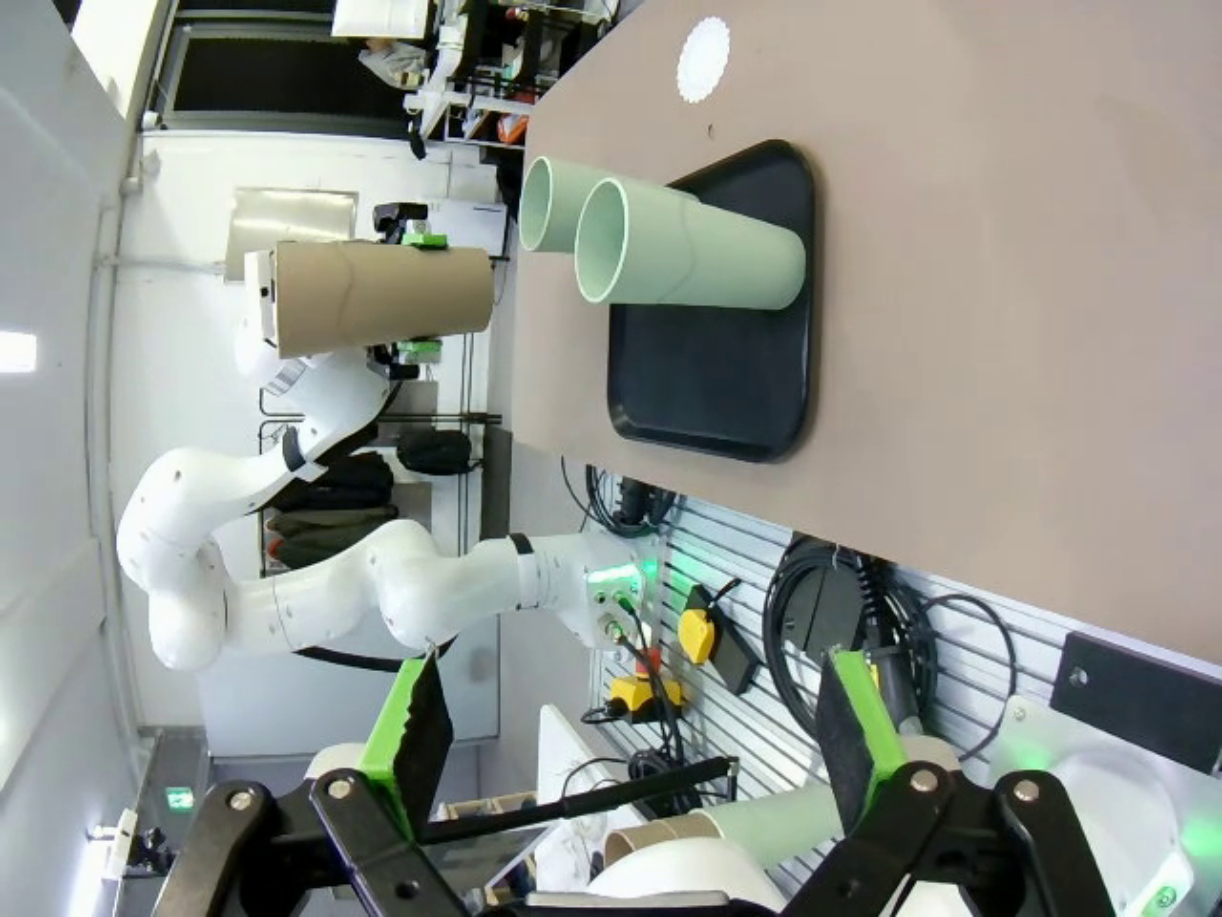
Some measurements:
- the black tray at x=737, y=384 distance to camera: 580 mm
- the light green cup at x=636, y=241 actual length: 172 mm
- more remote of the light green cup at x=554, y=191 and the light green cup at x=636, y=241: the light green cup at x=554, y=191
